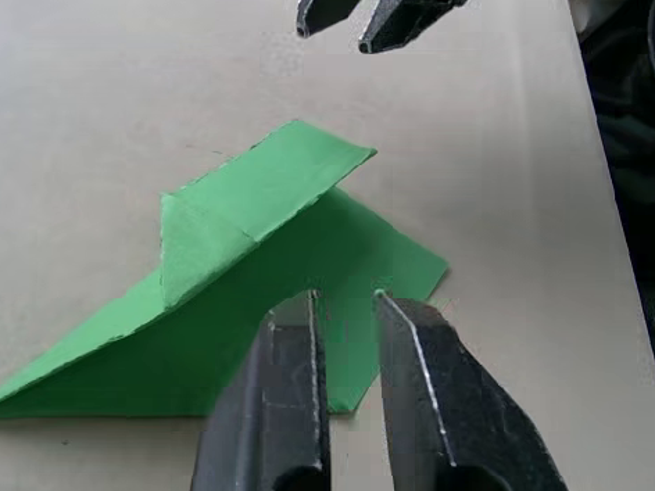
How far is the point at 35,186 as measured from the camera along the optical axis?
6.71 inches

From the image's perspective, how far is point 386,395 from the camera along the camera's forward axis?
0.084 meters

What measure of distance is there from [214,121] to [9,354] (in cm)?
12.1

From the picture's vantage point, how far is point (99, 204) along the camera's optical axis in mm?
174

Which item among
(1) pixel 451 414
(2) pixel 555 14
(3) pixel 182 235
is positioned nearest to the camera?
(1) pixel 451 414

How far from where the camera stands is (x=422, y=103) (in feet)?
0.906

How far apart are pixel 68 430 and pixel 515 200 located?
20.5 cm

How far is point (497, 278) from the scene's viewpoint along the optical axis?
0.708 ft

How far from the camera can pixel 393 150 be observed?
0.245 metres

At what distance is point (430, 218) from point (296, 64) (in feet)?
0.326

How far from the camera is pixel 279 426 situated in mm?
59

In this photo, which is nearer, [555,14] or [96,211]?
[96,211]

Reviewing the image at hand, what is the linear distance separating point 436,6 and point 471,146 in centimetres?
9.6

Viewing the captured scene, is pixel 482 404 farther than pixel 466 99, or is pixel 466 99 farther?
pixel 466 99

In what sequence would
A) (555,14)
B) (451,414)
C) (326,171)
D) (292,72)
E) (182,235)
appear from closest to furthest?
1. (451,414)
2. (182,235)
3. (326,171)
4. (292,72)
5. (555,14)

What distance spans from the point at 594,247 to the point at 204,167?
0.174 meters

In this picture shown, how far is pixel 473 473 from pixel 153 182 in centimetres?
15.8

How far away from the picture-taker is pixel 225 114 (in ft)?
0.734

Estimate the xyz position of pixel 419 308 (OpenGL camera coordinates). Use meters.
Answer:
(0.014, -0.010, -0.085)

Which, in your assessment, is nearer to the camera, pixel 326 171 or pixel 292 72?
pixel 326 171

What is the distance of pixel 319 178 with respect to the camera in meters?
0.174

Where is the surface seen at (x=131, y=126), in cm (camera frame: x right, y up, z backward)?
(-7.3, 4.4, -20.2)

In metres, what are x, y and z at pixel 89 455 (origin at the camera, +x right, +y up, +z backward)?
(-0.056, -0.049, -0.122)
